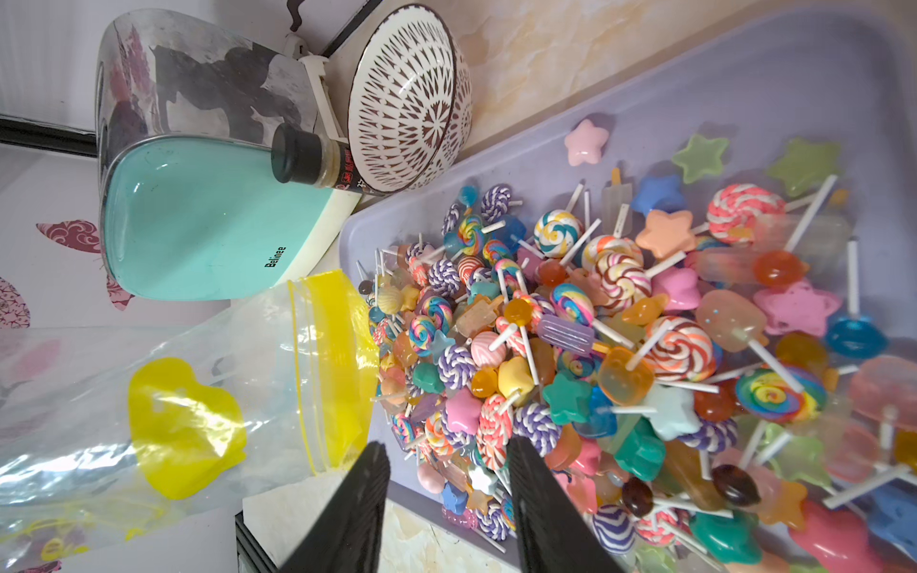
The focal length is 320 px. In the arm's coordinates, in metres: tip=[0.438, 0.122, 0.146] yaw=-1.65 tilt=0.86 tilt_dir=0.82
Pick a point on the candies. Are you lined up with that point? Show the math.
Candies: at (595, 347)
Spot straight below the gripper: (568, 391)
Gap right in the picture: about 0.009 m
Gap up in the picture: about 0.020 m
Picture right, in the arm's axes = (cos(yaw), sin(yaw)) = (cos(-1.65), sin(-1.65)) = (-0.079, -0.997)
Picture up, in the arm's axes = (-sin(yaw), cos(yaw)) = (0.997, -0.079)
Move = gap right * picture right + gap up * picture up = 0.009 * (-0.079, -0.997) + 0.020 * (0.997, -0.079) = (0.019, -0.011) m
Target = tip + move = (0.438, 0.122) + (0.019, -0.011) = (0.457, 0.111) m
Length of the move = sqrt(0.019^2 + (-0.011)^2) = 0.022 m
Lined up (within 0.02 m)? 0.022 >= 0.02, so no
